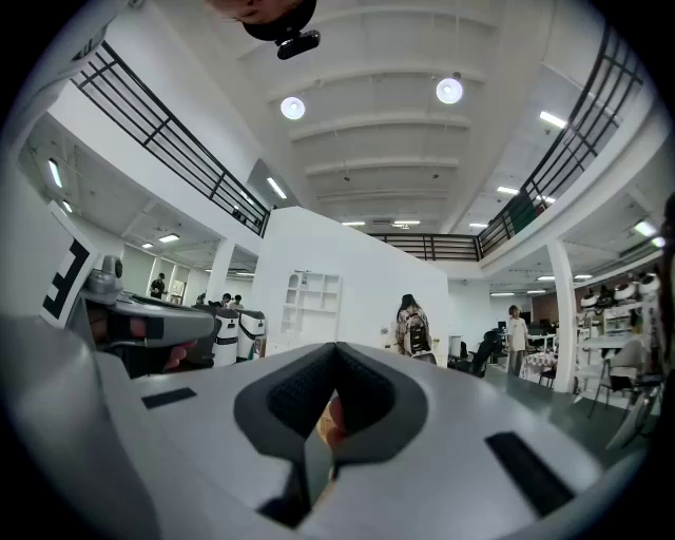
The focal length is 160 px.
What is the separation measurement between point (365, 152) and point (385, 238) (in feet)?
9.555

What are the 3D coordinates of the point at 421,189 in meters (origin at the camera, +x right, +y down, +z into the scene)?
(3.126, -2.972, 5.284)

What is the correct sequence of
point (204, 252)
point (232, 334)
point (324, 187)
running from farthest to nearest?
point (324, 187), point (204, 252), point (232, 334)

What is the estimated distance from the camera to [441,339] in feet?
7.052

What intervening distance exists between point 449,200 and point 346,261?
5.177 m

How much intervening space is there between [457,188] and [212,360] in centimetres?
728.9

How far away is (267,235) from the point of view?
3.626 m

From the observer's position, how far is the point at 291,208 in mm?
3693

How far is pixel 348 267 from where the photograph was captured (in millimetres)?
2848

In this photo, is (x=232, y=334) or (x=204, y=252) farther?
(x=204, y=252)

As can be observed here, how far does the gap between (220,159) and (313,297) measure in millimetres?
3466

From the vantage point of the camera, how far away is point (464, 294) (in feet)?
14.488

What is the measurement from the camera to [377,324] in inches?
96.42

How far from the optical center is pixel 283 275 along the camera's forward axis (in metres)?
3.130

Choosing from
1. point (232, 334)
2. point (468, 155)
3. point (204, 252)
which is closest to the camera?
point (232, 334)

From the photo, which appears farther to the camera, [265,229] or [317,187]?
[317,187]

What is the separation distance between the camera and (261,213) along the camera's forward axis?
12.759ft

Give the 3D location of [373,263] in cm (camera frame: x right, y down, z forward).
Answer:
(62.0, -8.2, 276.6)

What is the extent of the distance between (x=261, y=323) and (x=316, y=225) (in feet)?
7.377

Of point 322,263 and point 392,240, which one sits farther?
point 392,240

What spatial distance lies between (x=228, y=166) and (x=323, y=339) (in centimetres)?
403.2

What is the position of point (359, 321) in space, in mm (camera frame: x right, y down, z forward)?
(335, 877, 2526)

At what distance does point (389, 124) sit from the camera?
3.435m
